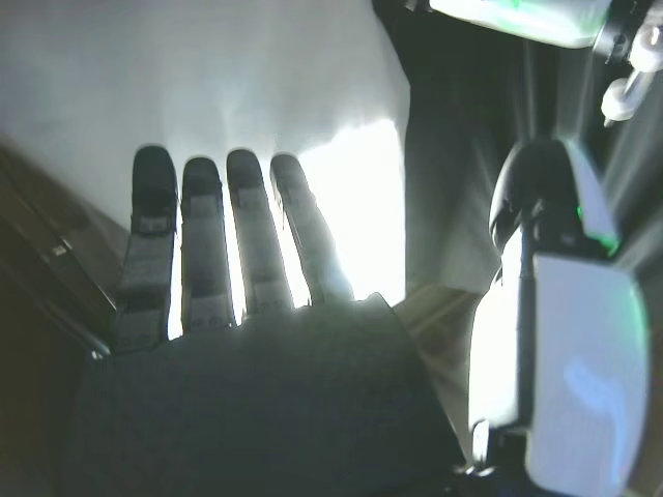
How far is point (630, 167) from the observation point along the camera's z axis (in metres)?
1.034

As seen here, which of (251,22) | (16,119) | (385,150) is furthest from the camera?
(385,150)

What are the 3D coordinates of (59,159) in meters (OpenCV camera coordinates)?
(-0.403, -0.144, 0.462)

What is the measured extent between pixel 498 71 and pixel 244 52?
0.901 metres

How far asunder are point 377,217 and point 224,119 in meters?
0.564

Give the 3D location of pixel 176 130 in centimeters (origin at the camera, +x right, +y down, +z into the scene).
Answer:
(-27.3, -21.9, 55.7)

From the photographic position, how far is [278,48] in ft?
2.084

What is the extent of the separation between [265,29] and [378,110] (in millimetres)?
381

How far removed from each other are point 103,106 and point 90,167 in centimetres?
9.4

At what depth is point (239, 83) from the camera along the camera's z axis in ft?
1.987

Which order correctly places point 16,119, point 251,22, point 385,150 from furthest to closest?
point 385,150, point 251,22, point 16,119

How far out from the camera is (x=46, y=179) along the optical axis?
45.8cm

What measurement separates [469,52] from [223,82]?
0.906 metres

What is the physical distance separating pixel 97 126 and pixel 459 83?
3.580 ft

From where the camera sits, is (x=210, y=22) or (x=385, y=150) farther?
(x=385, y=150)

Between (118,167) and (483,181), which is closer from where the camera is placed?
(118,167)

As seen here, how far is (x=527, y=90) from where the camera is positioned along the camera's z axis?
1064 millimetres

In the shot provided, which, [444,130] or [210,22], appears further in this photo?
[444,130]

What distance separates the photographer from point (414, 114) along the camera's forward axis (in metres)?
1.103

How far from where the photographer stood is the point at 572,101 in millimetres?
1028

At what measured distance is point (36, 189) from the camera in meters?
0.454

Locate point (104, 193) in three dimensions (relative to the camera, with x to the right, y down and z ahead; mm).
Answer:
(-371, -104, 515)

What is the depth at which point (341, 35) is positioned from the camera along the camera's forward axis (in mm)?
731
